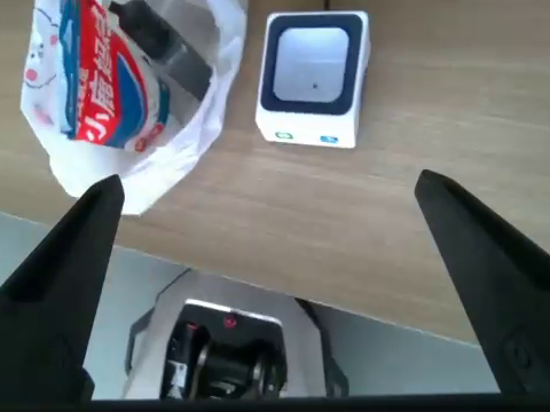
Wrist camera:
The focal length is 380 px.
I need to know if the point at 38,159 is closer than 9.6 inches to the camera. Nope
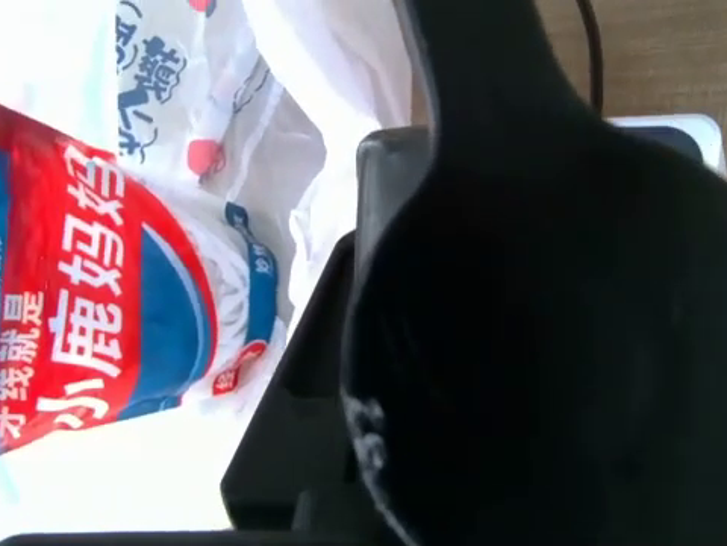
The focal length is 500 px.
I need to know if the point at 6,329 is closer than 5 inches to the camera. Nope
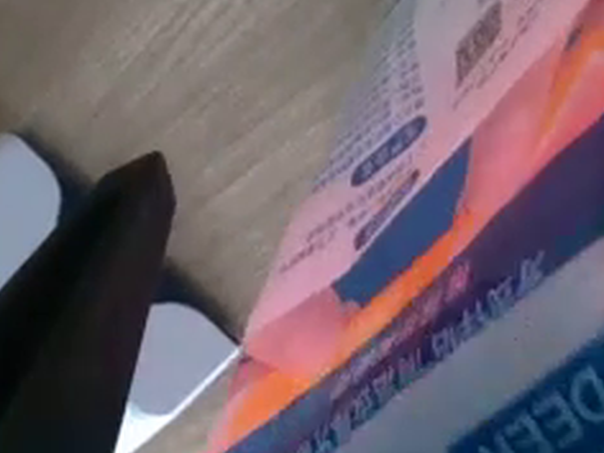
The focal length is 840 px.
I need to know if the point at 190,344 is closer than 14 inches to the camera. Yep
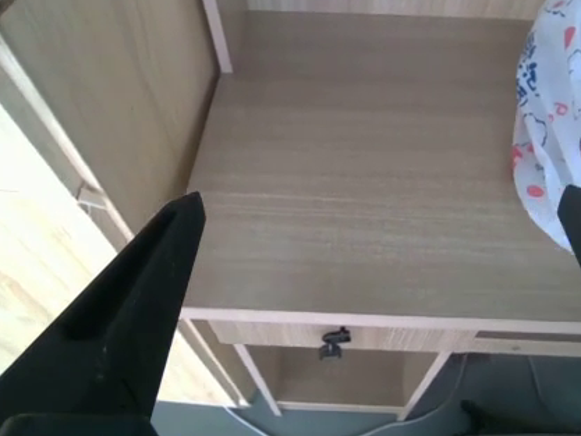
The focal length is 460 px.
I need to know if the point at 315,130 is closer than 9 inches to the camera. Nope
